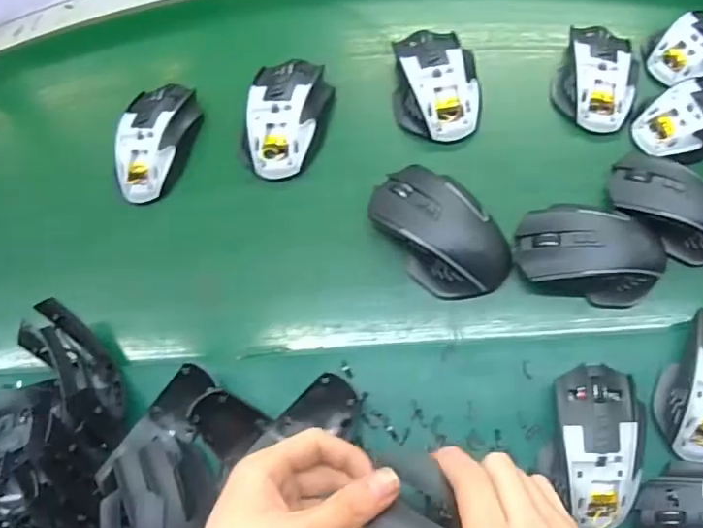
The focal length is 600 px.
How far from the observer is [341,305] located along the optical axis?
1.522 feet

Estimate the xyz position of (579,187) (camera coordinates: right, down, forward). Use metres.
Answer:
(0.184, -0.066, 0.461)

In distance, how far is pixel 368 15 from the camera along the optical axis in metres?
0.594

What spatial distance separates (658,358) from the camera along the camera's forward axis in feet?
1.344

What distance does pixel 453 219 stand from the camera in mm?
426

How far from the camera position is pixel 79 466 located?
0.423 metres

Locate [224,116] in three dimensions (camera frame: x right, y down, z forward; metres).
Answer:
(-0.137, -0.156, 0.609)

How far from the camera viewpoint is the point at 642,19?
1.758 feet

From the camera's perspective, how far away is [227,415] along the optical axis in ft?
1.315

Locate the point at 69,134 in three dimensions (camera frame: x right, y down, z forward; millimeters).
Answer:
(-333, -157, 631)

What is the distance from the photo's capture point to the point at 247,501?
0.275 metres

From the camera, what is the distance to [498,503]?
0.260 m
